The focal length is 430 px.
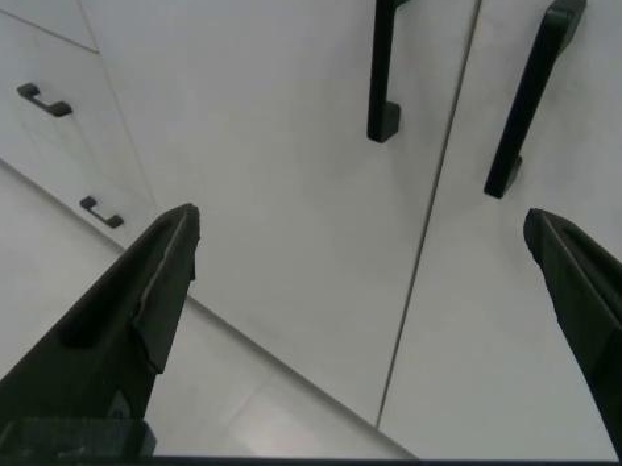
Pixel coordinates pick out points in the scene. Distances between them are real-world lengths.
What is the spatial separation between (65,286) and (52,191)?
211 mm

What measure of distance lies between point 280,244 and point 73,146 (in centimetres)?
44.0

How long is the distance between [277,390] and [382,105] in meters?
0.625

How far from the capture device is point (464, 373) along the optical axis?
41.1 centimetres

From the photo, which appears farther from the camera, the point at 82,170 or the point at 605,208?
the point at 82,170

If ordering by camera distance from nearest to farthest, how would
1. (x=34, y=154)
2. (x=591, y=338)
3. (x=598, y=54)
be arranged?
(x=591, y=338) → (x=598, y=54) → (x=34, y=154)

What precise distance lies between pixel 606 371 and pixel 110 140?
0.633m

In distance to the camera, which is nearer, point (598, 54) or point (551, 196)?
point (598, 54)

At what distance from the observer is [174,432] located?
0.723 m

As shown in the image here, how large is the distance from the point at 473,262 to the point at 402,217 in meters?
0.064

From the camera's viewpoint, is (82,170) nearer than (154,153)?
No

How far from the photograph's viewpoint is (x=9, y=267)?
0.984m

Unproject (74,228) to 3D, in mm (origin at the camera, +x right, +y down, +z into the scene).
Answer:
(-564, -11, 1061)

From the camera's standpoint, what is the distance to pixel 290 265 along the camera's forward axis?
49.3cm

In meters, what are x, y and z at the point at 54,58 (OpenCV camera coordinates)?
(-0.324, -0.221, 0.560)

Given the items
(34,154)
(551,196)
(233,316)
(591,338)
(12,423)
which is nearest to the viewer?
(12,423)

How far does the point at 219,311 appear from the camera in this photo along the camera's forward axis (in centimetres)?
74.5

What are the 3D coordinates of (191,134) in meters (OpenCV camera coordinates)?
(-0.125, -0.103, 0.460)

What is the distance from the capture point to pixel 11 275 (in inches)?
38.16

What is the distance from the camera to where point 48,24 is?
1.687 ft

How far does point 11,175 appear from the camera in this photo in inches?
47.42

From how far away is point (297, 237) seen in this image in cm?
45.1

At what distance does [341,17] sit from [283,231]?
9.35 inches
